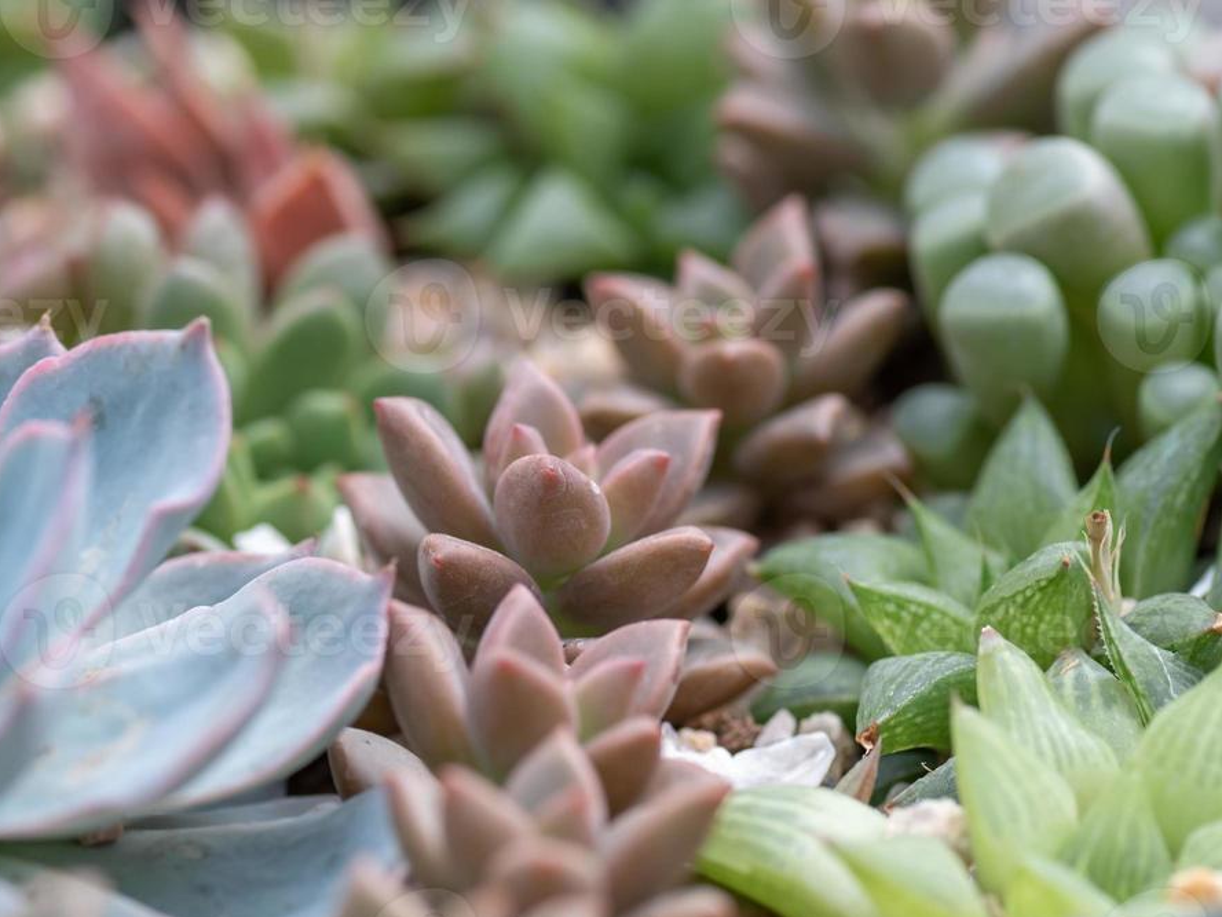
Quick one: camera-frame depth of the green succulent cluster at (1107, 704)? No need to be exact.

27 cm.

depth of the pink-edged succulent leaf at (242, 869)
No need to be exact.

26 cm.

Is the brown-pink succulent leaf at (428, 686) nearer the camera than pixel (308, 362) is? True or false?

True.

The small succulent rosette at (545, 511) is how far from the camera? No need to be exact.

27 cm.

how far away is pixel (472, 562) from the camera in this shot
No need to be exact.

27 cm.

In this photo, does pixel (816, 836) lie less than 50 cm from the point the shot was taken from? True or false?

True.

